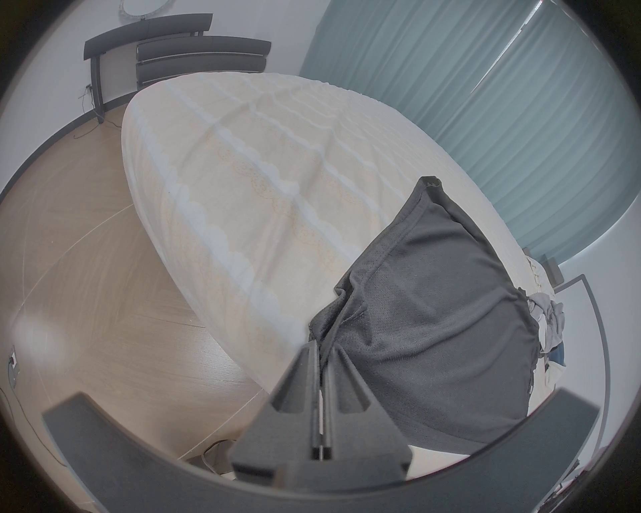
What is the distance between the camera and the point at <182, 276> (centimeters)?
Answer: About 12.1 cm from the camera.
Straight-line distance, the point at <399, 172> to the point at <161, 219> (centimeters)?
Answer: Somewhere around 33.9 cm.
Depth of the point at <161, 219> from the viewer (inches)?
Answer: About 4.5 in from the camera.
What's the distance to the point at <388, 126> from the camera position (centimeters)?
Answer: It's about 45.2 cm away.
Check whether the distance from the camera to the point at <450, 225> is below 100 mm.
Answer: no
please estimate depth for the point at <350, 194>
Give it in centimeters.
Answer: Its depth is about 18.1 cm.
